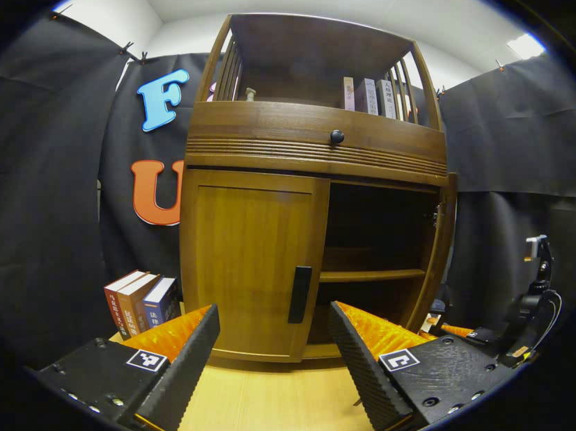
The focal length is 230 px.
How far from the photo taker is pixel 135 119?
0.683 m

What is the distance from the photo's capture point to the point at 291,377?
1.458 ft

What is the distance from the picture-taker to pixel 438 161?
392mm

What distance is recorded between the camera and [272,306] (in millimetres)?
406

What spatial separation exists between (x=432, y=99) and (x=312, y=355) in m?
0.773

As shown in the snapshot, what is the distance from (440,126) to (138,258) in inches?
44.65

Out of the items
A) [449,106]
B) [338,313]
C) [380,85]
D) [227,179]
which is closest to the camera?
[338,313]

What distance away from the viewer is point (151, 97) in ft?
2.272

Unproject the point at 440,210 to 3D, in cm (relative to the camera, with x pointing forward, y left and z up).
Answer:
(38.7, -31.9, 1.0)

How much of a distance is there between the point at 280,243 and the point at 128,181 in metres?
0.727

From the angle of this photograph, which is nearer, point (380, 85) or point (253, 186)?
point (253, 186)

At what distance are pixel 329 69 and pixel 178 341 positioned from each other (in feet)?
2.994

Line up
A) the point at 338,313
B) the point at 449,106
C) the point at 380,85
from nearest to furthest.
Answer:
the point at 338,313 < the point at 380,85 < the point at 449,106

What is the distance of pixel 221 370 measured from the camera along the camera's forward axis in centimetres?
43.3

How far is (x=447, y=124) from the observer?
35.44 inches

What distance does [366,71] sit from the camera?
2.069 ft

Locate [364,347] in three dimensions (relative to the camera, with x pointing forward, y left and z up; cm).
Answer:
(8.6, -3.8, -7.3)

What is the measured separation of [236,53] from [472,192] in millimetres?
1239

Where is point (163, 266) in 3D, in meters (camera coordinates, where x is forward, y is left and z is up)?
(0.793, 0.510, -0.243)

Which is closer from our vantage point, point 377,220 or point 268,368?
point 268,368

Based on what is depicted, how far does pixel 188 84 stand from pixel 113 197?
2.075 ft

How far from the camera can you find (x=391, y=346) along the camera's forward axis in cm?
8.4

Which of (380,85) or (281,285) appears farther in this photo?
(380,85)
